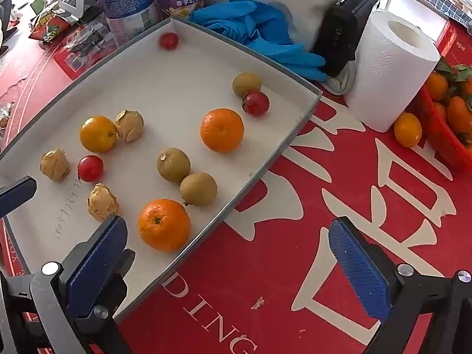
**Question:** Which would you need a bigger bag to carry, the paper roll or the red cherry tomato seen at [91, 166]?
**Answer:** the paper roll

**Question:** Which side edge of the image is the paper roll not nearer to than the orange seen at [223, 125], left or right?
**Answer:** left

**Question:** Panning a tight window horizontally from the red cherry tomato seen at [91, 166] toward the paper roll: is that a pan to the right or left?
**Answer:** right

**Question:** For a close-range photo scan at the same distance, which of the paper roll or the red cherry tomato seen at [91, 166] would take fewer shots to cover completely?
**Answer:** the red cherry tomato

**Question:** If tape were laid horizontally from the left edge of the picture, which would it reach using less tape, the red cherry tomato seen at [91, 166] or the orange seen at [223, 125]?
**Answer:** the red cherry tomato

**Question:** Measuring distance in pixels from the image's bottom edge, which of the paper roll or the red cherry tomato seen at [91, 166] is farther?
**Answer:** the paper roll

